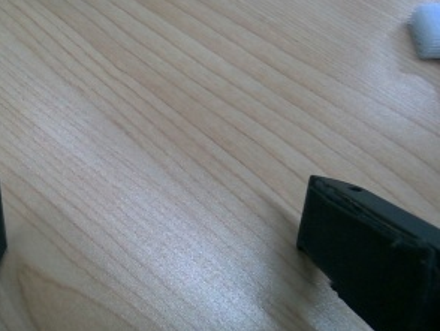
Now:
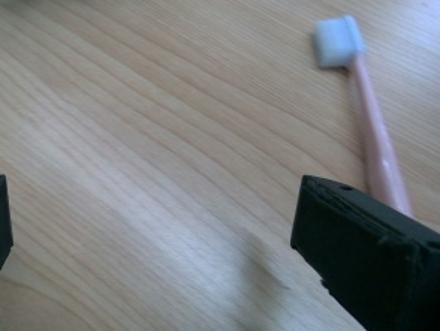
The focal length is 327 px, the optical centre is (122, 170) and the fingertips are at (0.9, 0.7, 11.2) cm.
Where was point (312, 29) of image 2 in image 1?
[407, 16]
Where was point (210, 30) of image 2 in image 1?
[286, 7]
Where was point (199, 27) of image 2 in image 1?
[274, 3]
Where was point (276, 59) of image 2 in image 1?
[367, 45]
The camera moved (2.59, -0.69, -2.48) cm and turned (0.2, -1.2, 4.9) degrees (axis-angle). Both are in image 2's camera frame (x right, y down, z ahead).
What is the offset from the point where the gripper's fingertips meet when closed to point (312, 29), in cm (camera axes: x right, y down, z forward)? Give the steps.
In image 1: (407, 16)
Lens distortion: small
Without the rotation = (407, 16) rotated by (-0.2, 1.2, -4.9) degrees = (404, -10)
Shift in x = 404 − 312 = 92 px
Pixels from centre = 404 − 122 = 282 px
Depth = (focal length × move right − pixels from centre × move ahead) ÷ shift = (327 × 2.59 − 282 × (-2.48)) ÷ 92 = (846.93 − (-699.36)) ÷ 92 = 1546.29 ÷ 92 = 16.8 cm
Right of the camera = (x − centre x) × depth ÷ focal length = (312 − 122) × 16.8 ÷ 327 = 9.8 cm
Down from the camera = (y − centre y) × depth ÷ focal length = (29 − 170) × 16.8 ÷ 327 = -7.2 cm
From the fingertips = (right, down, depth) − fingertips = (9.8, -7.2, 16.8) − (0.9, 0.7, 11.2) = (8.9, -7.9, 5.6) cm
Is that point where the fingertips would close? no
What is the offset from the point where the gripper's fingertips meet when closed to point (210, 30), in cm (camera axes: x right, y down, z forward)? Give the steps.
In image 1: (286, 7)
Lens distortion: small
Without the rotation = (286, 7) rotated by (-0.2, 1.2, -4.9) degrees = (280, -7)
Shift in x = 280 − 210 = 70 px
Pixels from centre = 280 − 122 = 158 px
Depth = (focal length × move right − pixels from centre × move ahead) ÷ shift = (327 × 2.59 − 158 × (-2.48)) ÷ 70 = (846.93 − (-391.84)) ÷ 70 = 1238.77 ÷ 70 = 17.7 cm
Right of the camera = (x − centre x) × depth ÷ focal length = (210 − 122) × 17.7 ÷ 327 = 4.8 cm
Down from the camera = (y − centre y) × depth ÷ focal length = (30 − 170) × 17.7 ÷ 327 = -7.6 cm
From the fingertips = (right, down, depth) − fingertips = (4.8, -7.6, 17.7) − (0.9, 0.7, 11.2) = (3.9, -8.3, 6.5) cm
Is that point where the fingertips would close? no
